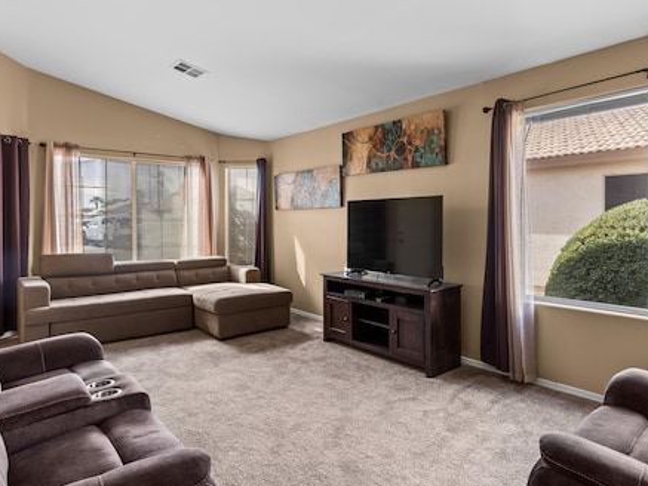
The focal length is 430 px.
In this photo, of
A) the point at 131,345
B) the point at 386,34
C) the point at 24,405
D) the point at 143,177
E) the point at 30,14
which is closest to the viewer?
the point at 24,405

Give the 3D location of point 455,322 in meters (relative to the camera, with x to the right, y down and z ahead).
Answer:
(1.16, 0.69, 3.68)

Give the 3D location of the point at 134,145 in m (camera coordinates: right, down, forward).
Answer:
(-2.51, -1.32, 6.15)

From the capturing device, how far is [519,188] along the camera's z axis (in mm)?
3248

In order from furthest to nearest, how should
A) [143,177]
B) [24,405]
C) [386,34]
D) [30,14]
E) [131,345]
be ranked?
[143,177], [131,345], [30,14], [386,34], [24,405]

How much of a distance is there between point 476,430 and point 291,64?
3256 mm

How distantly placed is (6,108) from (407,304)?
15.7ft

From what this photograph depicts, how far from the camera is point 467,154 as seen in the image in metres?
3.76

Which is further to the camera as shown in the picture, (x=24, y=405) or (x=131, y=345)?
(x=131, y=345)

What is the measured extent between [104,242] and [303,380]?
3.86 m

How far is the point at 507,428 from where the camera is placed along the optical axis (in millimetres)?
2583

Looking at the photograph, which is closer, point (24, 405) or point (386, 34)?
point (24, 405)

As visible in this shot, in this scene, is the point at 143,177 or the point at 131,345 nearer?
the point at 131,345

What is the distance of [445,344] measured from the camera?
142 inches

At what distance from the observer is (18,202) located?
514 cm

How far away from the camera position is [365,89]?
13.6 feet

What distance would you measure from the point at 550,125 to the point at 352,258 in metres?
2.24

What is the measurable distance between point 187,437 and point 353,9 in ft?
9.36

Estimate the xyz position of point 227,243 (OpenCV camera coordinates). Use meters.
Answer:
(-1.45, 0.00, 6.95)

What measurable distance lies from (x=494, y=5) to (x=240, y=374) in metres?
3.29

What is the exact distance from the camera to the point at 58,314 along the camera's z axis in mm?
4685

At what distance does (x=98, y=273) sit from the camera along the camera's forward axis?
217 inches

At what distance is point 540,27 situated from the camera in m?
2.62
